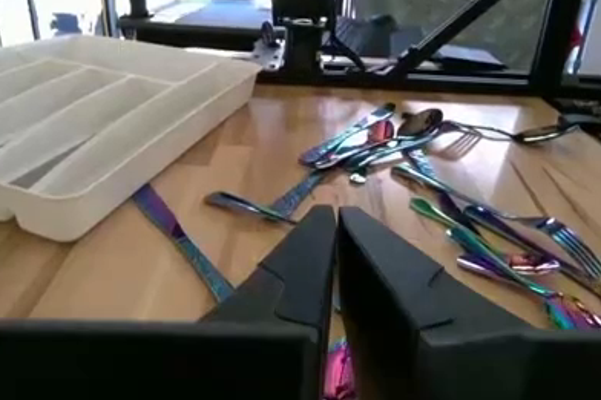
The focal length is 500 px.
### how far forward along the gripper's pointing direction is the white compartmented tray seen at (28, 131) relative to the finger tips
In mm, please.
326 mm

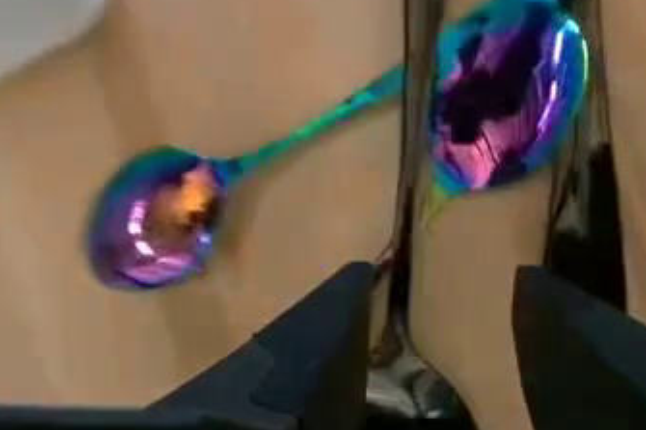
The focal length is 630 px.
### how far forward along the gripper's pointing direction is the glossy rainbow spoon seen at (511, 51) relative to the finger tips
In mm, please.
45 mm

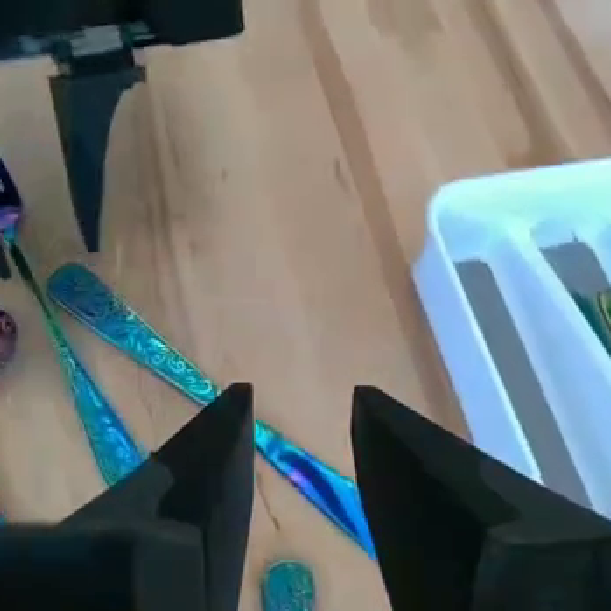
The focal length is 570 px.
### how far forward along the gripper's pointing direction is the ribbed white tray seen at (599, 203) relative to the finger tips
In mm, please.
165 mm

